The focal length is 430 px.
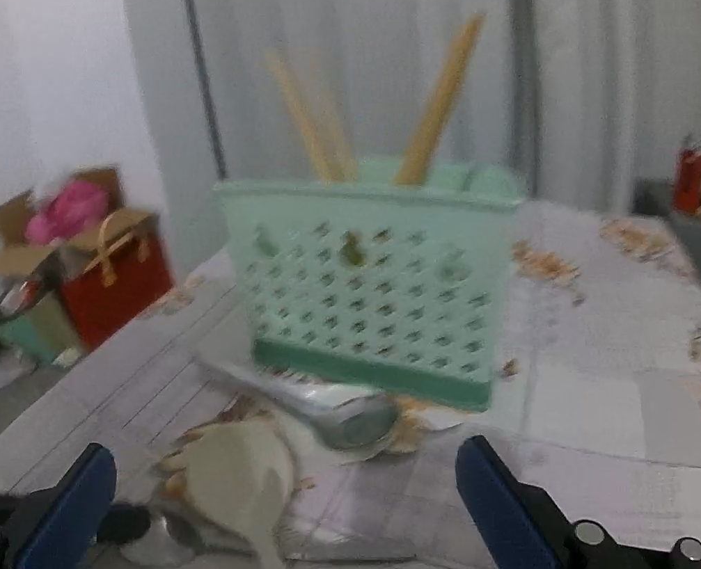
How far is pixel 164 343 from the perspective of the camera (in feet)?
1.141

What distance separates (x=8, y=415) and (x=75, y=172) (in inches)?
33.29

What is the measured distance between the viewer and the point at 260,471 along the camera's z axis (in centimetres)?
21.9

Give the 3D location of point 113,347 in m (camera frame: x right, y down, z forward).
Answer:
(-0.215, 0.055, 0.347)

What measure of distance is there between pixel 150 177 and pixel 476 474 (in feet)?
4.196

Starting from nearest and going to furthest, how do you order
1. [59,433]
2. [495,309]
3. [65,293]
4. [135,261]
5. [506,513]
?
[506,513] < [495,309] < [59,433] < [65,293] < [135,261]

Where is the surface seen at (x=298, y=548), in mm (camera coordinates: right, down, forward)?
(-23, 135, 189)

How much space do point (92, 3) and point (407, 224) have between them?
1.269 m

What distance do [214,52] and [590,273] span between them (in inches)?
49.03

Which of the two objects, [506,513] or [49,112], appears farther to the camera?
[49,112]

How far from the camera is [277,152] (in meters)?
1.317

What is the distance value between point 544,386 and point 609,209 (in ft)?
3.062

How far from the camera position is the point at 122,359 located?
32.9cm

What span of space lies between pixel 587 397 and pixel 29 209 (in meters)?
1.594

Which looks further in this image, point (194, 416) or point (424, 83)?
point (424, 83)

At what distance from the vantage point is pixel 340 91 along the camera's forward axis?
1.151 m

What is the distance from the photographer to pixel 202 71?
47.67 inches

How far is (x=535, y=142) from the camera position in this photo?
1.012 m

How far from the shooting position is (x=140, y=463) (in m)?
0.236

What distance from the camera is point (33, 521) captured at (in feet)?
0.185

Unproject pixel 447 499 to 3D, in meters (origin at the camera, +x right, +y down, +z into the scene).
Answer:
(0.058, 0.117, 0.212)

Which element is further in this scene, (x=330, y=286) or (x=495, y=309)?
(x=330, y=286)

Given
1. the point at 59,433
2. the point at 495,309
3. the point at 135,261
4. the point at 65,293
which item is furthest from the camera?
the point at 135,261
